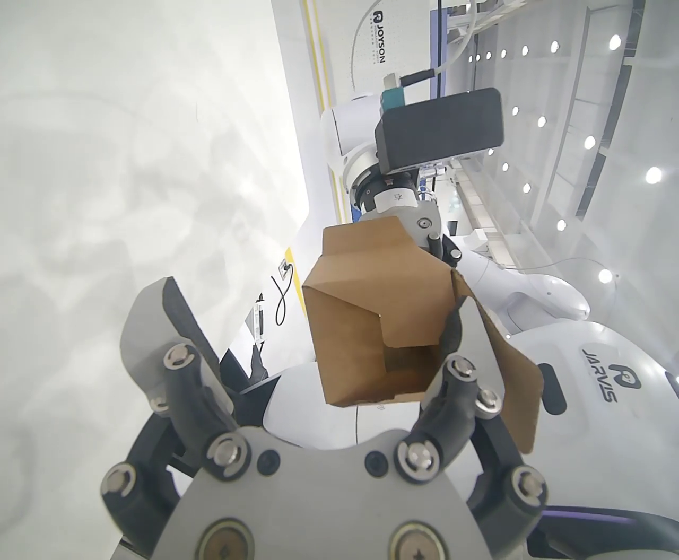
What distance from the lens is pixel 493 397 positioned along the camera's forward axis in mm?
79

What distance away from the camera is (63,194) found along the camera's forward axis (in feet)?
0.620

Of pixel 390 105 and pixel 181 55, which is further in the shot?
pixel 181 55

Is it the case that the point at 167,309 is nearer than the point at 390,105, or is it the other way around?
the point at 167,309

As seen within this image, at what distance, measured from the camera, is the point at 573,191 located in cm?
403.4

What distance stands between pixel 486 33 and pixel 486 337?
8758mm

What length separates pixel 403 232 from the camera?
0.655 feet

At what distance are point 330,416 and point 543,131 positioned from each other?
21.776ft

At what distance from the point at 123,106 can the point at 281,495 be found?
1.101ft

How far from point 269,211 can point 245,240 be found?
104 millimetres

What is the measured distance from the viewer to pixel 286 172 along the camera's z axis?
584mm

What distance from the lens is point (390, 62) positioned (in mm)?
2266

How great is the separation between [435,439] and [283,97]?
2.208 ft

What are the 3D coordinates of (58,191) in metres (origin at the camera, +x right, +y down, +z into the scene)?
(-0.211, -0.074, 0.185)

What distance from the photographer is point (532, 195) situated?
4.969 metres

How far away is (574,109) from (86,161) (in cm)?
634.2

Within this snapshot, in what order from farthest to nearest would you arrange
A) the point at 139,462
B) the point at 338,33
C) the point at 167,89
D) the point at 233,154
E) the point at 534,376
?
the point at 338,33, the point at 233,154, the point at 167,89, the point at 534,376, the point at 139,462

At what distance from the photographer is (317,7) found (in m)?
2.158

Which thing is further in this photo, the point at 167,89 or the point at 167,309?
the point at 167,89

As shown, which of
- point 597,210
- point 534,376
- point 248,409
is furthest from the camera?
point 597,210

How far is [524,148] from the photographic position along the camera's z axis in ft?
16.626

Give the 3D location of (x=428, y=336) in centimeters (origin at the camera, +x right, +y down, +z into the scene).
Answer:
(4.8, 2.4, 11.6)

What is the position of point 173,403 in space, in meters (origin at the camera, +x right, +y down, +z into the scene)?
(-0.041, 0.032, 0.068)
